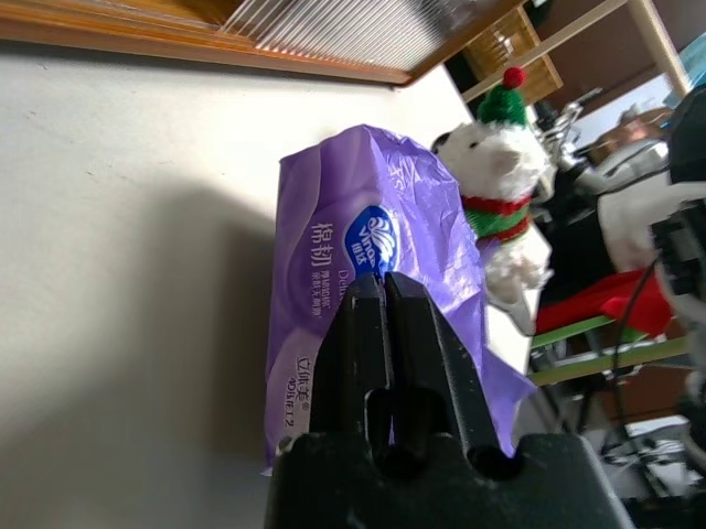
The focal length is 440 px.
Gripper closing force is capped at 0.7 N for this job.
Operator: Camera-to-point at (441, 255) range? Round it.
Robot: 16 centimeters from the camera.
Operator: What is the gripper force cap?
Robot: 0.7 N
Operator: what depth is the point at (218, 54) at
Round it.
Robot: 20 centimeters, roughly.
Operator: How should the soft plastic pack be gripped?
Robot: Gently, without tearing the wrapper
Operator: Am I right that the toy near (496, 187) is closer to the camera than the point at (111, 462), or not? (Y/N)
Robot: N
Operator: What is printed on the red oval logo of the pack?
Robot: The oval logo is blue; it says Vinda
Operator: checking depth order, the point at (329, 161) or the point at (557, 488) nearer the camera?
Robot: the point at (557, 488)
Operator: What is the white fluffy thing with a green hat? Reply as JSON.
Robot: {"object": "stuffed toy"}
